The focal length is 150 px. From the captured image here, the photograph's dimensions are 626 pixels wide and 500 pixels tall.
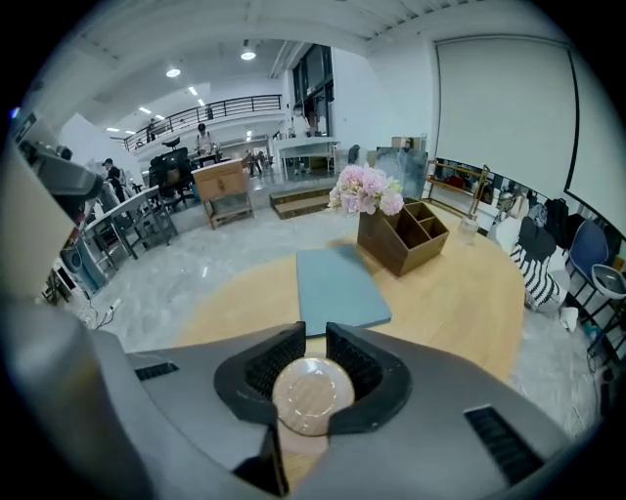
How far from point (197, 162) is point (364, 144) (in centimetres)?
350.1

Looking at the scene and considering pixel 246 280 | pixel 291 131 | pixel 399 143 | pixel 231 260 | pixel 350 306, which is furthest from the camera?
pixel 291 131

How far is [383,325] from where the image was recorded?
21.3 cm

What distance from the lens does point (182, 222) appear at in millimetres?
1759

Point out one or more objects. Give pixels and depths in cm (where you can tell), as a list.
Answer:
- low wooden cabinet (224,186): 153.4 cm
- wooden organiser (403,238)

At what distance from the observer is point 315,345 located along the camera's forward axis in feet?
0.651

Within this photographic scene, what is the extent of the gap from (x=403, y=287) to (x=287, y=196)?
1996 millimetres

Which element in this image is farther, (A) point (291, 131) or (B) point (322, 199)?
(A) point (291, 131)

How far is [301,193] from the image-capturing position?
205.8 cm

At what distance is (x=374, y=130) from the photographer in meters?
2.146

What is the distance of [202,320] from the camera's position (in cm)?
23.3

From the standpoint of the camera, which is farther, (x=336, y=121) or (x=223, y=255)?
(x=336, y=121)

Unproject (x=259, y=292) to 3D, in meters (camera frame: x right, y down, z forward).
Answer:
(-0.118, 0.090, 0.291)

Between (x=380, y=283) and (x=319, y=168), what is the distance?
161.93 inches

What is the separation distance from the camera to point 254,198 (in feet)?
7.036

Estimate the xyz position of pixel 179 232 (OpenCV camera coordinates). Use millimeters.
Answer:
(-2125, -262, 1801)

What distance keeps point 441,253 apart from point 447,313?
0.213m

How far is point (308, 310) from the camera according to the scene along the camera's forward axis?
23.8 centimetres
